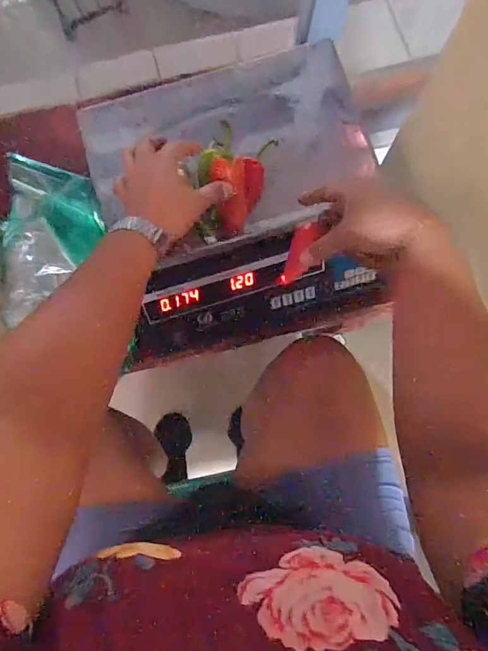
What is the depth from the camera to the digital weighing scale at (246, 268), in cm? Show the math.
Edge pixels: (104, 219), (377, 163)
Actual span across the view: about 36.3 cm
Apparent span = sqrt((377 - 104)^2 + (219 - 163)^2) = 279 px
Focal length: about 420 px
Depth = focal length * actual span / apparent span = 420 * 36.3 / 279 = 54.6 cm
